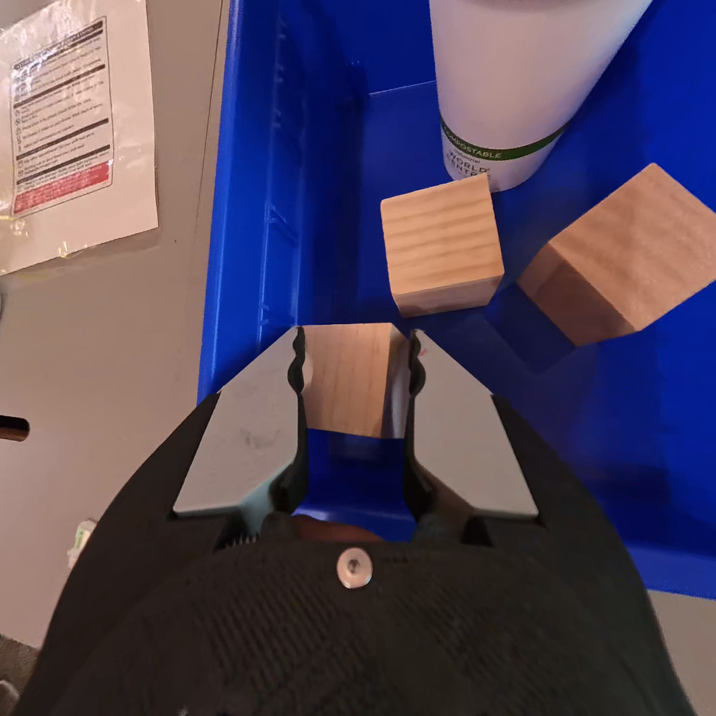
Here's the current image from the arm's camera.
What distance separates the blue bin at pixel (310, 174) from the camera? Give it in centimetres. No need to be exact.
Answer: The range from the camera to the blue bin at pixel (310, 174) is 17 cm.
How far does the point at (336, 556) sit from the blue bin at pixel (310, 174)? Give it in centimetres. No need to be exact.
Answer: The 3D distance between the blue bin at pixel (310, 174) and the point at (336, 556) comes to 18 cm.
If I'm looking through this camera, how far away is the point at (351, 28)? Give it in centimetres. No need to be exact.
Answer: The depth of the point at (351, 28) is 17 cm.
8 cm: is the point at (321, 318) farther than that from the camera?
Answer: Yes
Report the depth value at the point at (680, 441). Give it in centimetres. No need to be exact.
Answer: In camera coordinates, the point at (680, 441) has a depth of 15 cm.
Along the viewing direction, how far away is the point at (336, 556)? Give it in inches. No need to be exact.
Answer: Along the camera's viewing axis, the point at (336, 556) is 2 in out.
